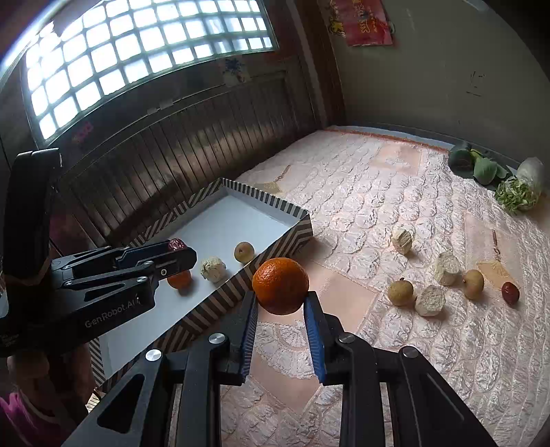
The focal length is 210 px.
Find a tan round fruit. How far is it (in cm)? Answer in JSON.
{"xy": [244, 252], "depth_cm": 24.0}
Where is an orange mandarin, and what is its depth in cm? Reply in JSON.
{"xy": [280, 285], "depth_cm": 11.1}
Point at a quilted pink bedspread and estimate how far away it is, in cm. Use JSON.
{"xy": [395, 192], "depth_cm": 28.3}
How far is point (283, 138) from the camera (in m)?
0.568
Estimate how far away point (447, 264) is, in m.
0.160
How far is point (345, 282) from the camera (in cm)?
20.1
